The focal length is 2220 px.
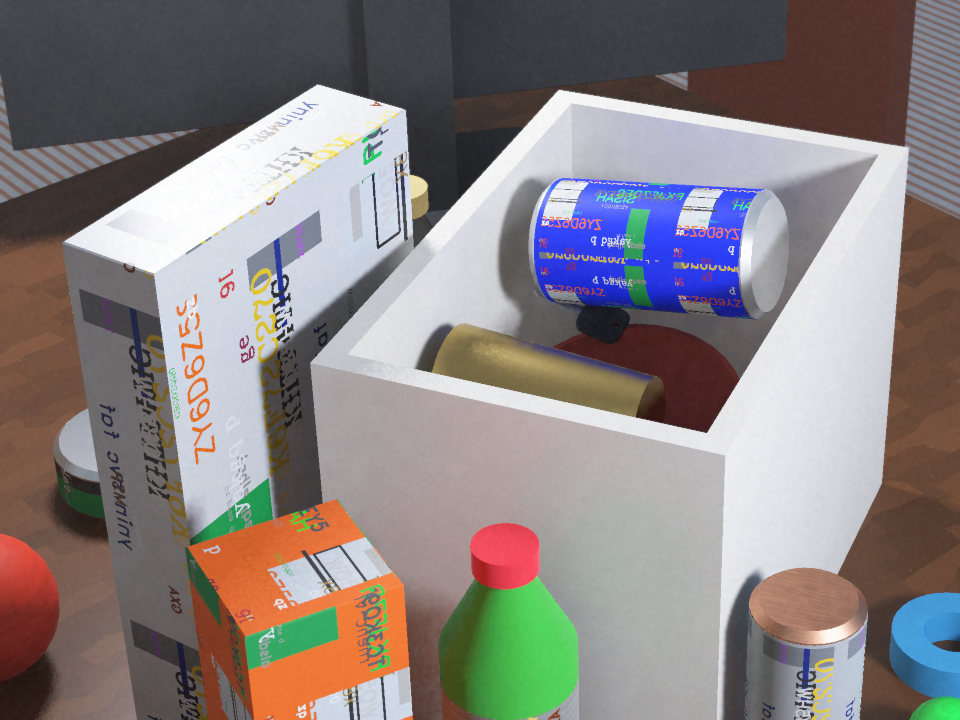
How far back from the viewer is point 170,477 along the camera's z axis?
1.023 m

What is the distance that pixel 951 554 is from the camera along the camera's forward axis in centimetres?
123.5

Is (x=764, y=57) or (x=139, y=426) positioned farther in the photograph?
(x=764, y=57)

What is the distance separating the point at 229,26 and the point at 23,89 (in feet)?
0.472

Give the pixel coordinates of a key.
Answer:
[595,319]

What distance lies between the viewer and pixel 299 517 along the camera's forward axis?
95.9 centimetres

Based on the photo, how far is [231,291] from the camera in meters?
1.009

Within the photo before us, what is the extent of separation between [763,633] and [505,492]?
5.19 inches

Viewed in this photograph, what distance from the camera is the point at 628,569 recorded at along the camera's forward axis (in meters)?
1.001

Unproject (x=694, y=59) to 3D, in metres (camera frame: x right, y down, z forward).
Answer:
(0.152, -0.213, 1.568)

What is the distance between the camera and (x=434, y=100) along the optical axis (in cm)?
151.6

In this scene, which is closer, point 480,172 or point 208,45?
point 208,45

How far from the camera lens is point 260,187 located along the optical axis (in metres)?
1.022

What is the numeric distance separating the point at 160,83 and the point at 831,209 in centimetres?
51.7

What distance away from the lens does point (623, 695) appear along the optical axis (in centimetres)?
104.4

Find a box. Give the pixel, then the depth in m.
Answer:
(225, 348), 1.018 m

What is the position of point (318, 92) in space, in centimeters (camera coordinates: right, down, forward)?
(-8.0, -13.3, 110.3)

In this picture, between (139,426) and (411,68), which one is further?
(411,68)

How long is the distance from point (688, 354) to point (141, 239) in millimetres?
324
